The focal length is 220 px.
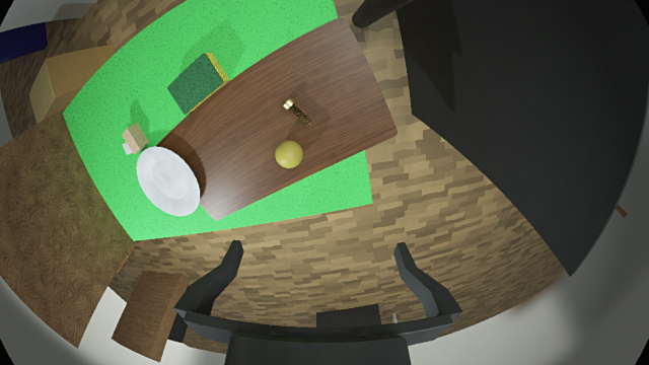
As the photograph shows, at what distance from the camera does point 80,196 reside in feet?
1.437

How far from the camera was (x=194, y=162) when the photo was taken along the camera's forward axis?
483 millimetres

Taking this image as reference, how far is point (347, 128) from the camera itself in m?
0.449

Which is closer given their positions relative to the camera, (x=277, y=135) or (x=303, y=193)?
(x=277, y=135)

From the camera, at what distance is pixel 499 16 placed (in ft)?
0.909

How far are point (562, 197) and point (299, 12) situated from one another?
0.602 m

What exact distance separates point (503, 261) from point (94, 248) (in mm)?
3303

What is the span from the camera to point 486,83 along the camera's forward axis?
425mm

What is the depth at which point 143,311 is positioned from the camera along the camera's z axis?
1.454 meters

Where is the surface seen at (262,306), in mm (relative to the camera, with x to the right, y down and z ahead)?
(-691, 1377, 2156)

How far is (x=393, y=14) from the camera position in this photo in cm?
81.7

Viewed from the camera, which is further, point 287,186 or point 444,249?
point 444,249

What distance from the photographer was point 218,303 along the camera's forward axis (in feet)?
7.170

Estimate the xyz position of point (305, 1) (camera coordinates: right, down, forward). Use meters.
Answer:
(-0.034, -0.329, 0.314)

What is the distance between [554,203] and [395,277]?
5.918 feet

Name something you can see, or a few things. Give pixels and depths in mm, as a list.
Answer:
- bolt (296, 111): 410 mm
- box (135, 138): 403 mm
- plate (167, 181): 505 mm
- sponge (198, 82): 352 mm
- ball (289, 154): 420 mm

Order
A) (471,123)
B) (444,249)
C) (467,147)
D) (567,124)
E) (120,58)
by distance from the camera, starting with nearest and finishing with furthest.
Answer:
(567,124) < (120,58) < (471,123) < (467,147) < (444,249)

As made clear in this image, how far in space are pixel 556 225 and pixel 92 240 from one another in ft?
4.217
